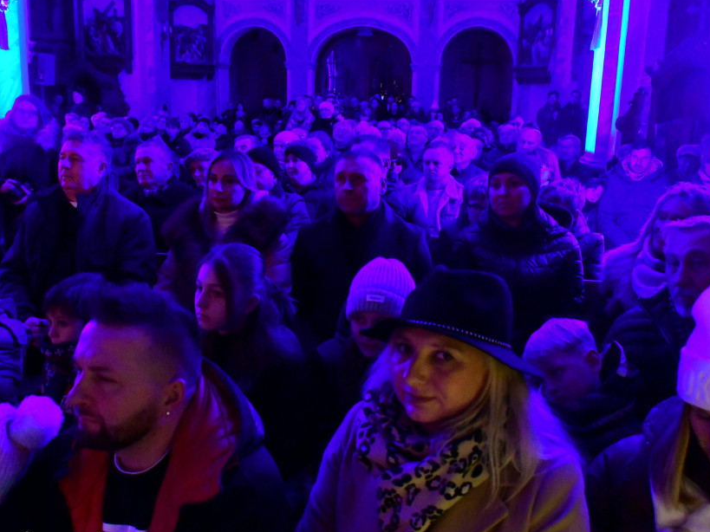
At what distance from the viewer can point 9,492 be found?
1.42m

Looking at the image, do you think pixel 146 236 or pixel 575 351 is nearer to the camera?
pixel 575 351

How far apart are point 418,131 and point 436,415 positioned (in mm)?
6465

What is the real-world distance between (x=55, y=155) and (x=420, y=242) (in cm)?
288

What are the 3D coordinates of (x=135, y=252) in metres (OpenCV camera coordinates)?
(-0.99, -0.06, 3.11)

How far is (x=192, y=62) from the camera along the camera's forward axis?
766 inches

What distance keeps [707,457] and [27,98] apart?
746 cm

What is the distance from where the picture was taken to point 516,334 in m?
2.81

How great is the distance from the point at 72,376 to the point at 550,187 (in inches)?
109

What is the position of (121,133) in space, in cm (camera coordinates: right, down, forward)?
(-295, -167, 869)

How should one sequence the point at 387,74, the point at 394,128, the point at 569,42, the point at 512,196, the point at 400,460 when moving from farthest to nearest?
1. the point at 387,74
2. the point at 569,42
3. the point at 394,128
4. the point at 512,196
5. the point at 400,460

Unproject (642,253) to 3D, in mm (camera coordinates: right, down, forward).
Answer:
(1145, -50, 2755)

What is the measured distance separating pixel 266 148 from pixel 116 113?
13888mm

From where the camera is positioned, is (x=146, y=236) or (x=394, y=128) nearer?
(x=146, y=236)

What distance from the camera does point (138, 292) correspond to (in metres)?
1.44

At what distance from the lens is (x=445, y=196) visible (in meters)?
4.79

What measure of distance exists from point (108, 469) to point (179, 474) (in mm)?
170

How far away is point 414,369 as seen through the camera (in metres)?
1.37

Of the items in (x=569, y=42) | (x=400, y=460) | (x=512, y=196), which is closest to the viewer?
(x=400, y=460)

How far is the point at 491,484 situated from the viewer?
1.31 metres

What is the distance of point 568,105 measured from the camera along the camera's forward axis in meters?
13.8

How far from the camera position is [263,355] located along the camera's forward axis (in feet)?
6.83

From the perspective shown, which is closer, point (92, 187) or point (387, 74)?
point (92, 187)
